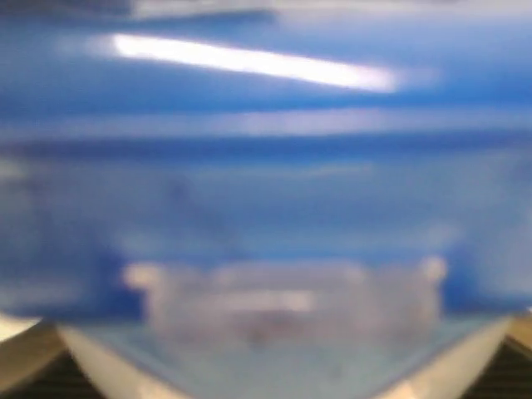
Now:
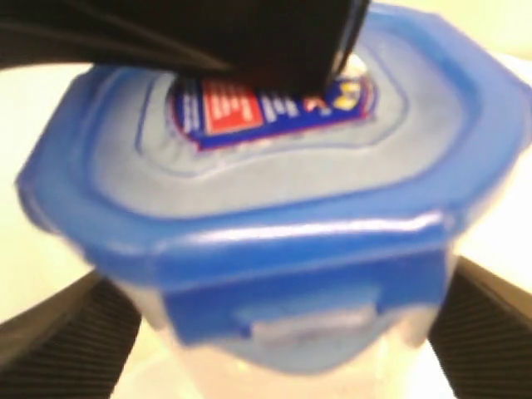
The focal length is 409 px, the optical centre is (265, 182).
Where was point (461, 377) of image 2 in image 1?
on the gripper
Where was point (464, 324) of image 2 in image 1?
on the gripper
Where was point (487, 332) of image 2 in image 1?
on the gripper
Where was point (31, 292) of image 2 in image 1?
out of view
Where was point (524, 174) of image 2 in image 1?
out of view
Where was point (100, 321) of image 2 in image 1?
on the gripper
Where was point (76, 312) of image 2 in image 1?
on the gripper
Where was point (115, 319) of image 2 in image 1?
on the gripper
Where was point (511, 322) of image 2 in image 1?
on the gripper
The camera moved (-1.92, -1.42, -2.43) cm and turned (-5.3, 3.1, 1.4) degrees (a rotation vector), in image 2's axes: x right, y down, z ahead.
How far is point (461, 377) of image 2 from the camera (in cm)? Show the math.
Same point in image 1: it moves with the camera, so can't triangulate
Depth by eye ≈ 8.5 cm
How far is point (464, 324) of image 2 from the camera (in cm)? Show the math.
Same point in image 1: it moves with the camera, so can't triangulate
Depth by eye ≈ 8.4 cm
